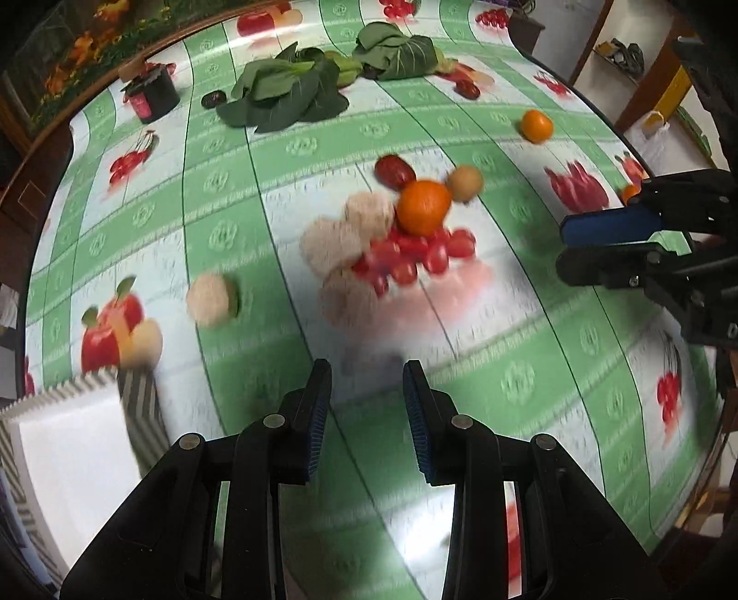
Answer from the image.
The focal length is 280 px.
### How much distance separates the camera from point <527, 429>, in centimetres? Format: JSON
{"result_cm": 12.7}

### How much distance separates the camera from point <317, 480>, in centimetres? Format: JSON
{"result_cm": 11.8}

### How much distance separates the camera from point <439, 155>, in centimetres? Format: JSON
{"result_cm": 18.8}

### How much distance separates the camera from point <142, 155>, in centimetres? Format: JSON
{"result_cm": 19.3}

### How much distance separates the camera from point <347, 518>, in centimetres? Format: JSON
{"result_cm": 11.1}

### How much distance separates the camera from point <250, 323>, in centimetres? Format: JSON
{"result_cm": 14.3}

